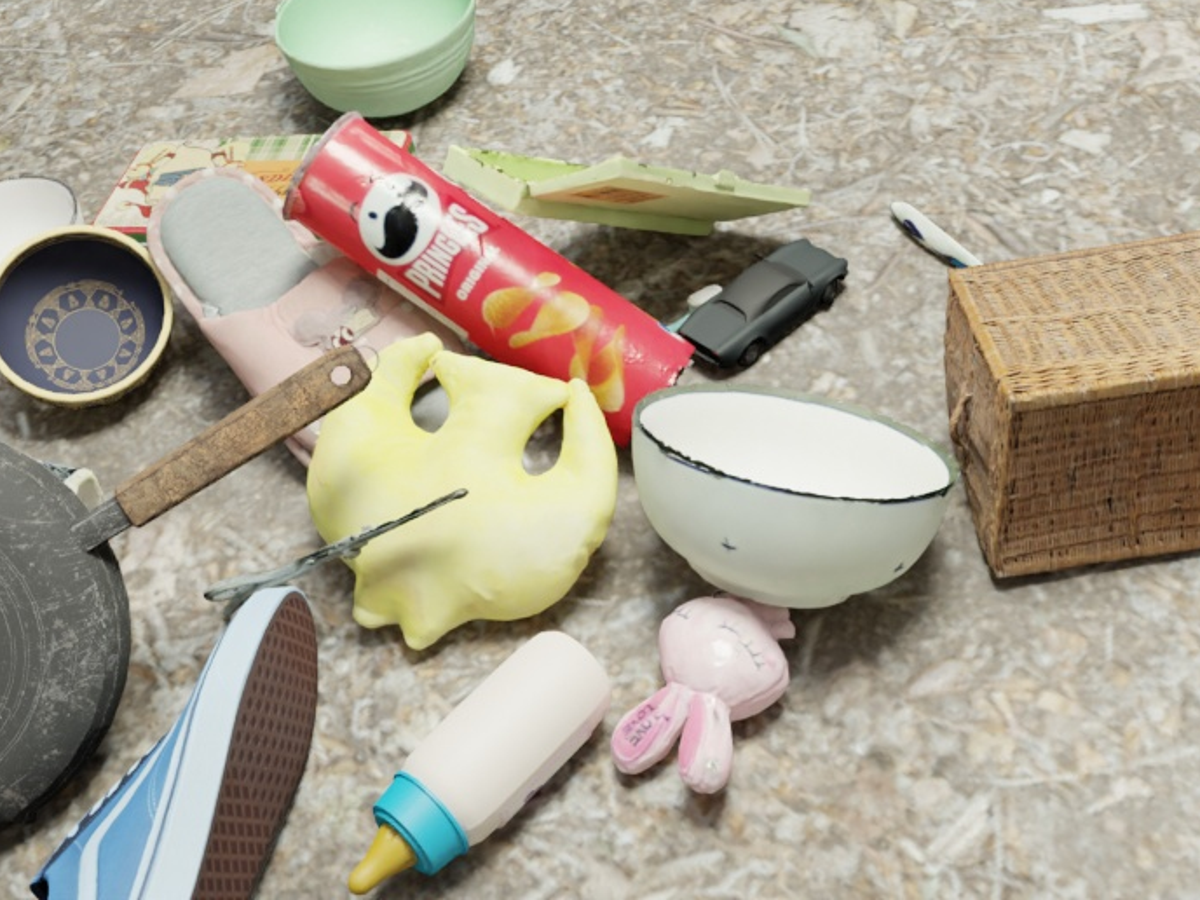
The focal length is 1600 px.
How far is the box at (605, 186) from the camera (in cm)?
93.5
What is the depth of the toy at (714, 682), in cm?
73.0
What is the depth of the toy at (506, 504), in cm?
81.5
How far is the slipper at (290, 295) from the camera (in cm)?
91.8
